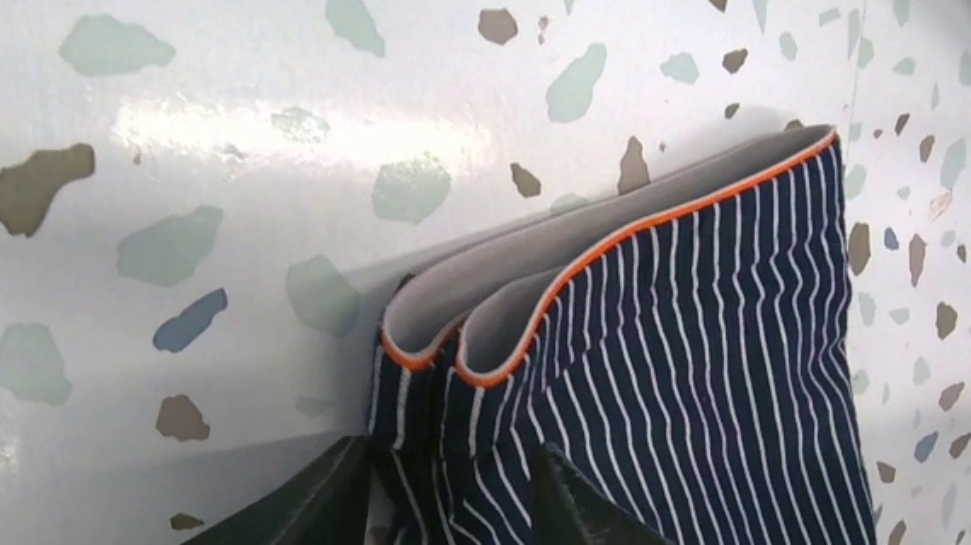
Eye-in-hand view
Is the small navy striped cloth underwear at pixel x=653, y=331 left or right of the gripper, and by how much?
Right 5.4 centimeters.
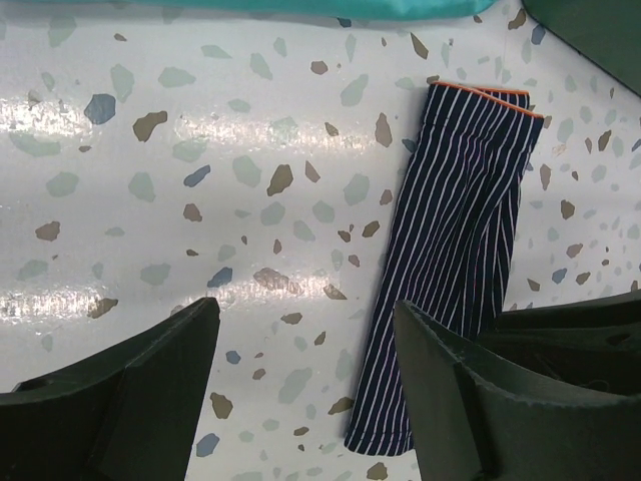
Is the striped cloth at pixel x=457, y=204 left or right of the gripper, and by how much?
Right 9.8 centimeters.
